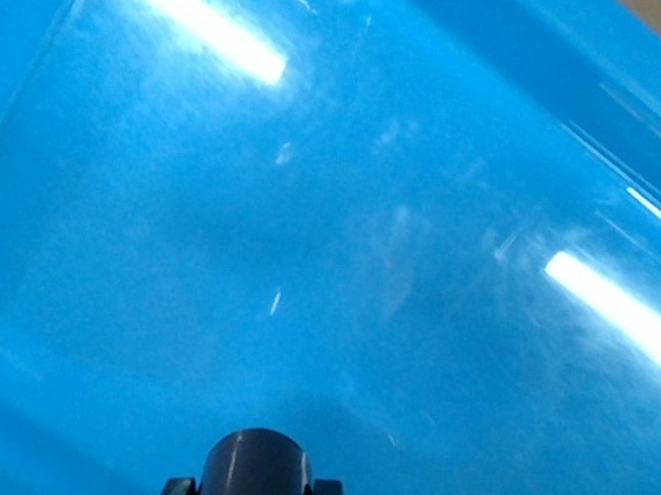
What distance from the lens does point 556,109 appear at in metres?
0.193

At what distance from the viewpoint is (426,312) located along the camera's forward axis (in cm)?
20.9

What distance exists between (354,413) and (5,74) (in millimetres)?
159

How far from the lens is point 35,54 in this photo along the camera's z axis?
18.9 cm

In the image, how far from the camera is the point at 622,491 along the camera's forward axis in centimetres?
22.3

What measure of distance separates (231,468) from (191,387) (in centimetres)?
7.7

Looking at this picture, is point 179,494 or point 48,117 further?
point 48,117

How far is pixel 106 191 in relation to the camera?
0.653 ft

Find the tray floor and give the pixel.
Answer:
(414,237)

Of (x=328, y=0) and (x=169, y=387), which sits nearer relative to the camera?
(x=328, y=0)

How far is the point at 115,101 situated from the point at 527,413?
17.5 cm

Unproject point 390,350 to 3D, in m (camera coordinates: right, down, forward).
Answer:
(0.021, 0.036, 0.211)

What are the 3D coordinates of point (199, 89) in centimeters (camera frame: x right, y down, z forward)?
(-4.1, -4.9, 19.4)

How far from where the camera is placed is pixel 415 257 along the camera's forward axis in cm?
20.5

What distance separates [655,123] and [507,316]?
7.3 centimetres

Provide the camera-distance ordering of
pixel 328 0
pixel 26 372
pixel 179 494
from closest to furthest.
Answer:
pixel 179 494, pixel 328 0, pixel 26 372

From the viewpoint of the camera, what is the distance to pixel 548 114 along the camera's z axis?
0.196 m

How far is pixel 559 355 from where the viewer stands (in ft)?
0.697
